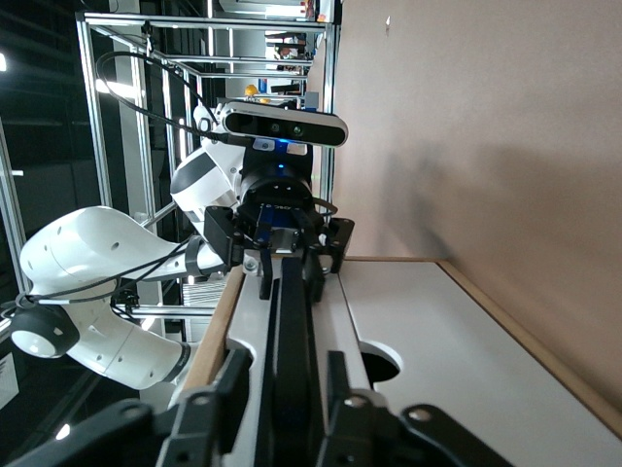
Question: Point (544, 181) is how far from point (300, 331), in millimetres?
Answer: 172

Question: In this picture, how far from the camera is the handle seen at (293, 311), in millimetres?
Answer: 193

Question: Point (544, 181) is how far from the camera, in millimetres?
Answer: 225

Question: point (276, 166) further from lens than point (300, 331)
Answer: yep

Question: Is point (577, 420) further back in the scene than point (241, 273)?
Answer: nope

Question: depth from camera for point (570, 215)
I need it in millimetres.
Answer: 203

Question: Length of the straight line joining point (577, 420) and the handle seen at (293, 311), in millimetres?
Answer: 133

